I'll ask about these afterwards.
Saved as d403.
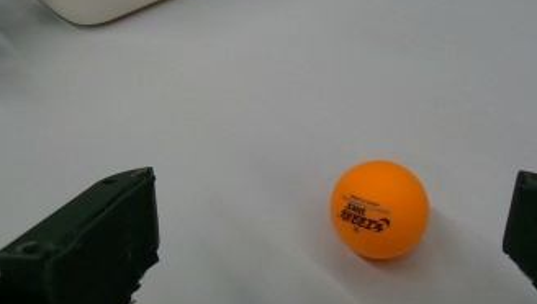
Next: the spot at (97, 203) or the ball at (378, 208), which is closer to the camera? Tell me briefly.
It's the spot at (97, 203).
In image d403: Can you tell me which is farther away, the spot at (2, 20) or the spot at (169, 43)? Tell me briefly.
Looks like the spot at (2, 20).
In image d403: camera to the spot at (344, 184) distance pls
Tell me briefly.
Close to 138 millimeters.
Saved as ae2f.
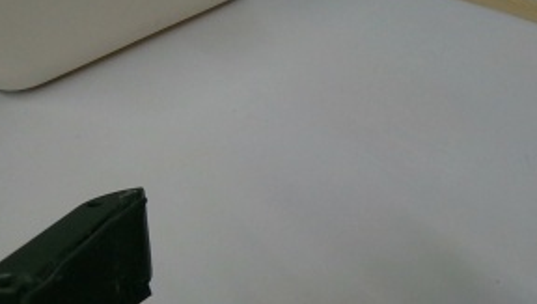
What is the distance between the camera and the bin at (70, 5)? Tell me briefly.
Roughly 304 millimeters from the viewpoint.
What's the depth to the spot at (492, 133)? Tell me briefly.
I'd say 234 millimeters.
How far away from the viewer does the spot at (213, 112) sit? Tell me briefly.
Depth: 282 millimeters.
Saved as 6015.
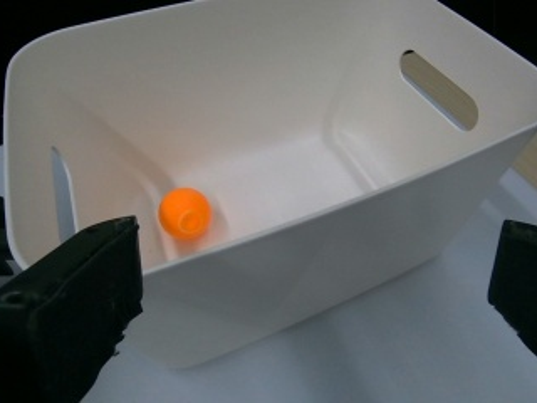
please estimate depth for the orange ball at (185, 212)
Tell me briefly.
I'd estimate 288 millimeters.
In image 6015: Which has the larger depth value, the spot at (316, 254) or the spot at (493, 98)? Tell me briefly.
The spot at (493, 98) is further away.
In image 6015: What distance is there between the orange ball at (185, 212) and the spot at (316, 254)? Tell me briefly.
roughly 152 millimeters
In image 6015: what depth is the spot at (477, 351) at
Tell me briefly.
245 millimeters, roughly.
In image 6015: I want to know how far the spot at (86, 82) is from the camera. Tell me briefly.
Maybe 243 millimeters.
